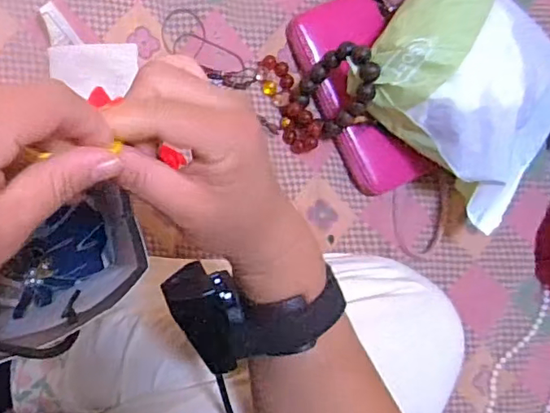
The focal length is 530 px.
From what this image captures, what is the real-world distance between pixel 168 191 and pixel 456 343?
30.9 cm

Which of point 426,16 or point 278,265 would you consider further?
point 426,16

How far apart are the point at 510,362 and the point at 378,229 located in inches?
7.52

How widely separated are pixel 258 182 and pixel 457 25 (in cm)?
29.9

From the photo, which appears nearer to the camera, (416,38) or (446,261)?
(416,38)

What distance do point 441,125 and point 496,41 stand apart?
0.085m

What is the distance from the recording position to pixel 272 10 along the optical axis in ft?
1.725

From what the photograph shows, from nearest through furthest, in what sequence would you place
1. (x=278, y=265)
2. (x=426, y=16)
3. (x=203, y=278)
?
1. (x=278, y=265)
2. (x=203, y=278)
3. (x=426, y=16)

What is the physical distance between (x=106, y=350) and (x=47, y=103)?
30.1cm

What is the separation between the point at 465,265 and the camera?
57.4 cm

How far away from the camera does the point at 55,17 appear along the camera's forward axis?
0.447 m

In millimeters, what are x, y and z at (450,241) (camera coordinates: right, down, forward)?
(168, 33, 568)

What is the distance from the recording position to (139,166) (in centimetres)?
23.9

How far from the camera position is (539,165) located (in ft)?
1.948

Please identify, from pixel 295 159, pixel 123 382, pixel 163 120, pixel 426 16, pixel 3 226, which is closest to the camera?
pixel 3 226

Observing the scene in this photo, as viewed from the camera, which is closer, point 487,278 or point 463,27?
point 463,27

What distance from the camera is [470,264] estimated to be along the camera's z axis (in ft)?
1.887

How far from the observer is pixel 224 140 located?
24.0 centimetres

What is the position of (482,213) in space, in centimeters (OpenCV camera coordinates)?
(17.6, 0.4, 50.7)

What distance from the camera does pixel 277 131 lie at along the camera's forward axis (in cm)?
52.6

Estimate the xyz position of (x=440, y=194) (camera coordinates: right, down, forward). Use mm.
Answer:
(158, -14, 561)

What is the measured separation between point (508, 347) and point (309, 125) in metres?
0.302

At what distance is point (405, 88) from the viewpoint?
0.468 m
